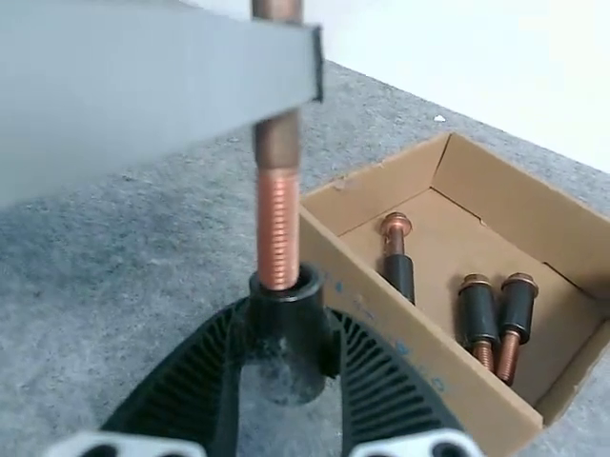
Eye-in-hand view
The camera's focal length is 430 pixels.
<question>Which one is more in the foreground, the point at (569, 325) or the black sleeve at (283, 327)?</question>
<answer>black sleeve at (283, 327)</answer>
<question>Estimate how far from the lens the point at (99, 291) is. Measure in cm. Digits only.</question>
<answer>23.5</answer>
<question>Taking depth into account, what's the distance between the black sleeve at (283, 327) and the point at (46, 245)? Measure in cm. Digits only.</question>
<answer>21.6</answer>
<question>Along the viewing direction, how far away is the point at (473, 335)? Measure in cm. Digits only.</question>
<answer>22.9</answer>
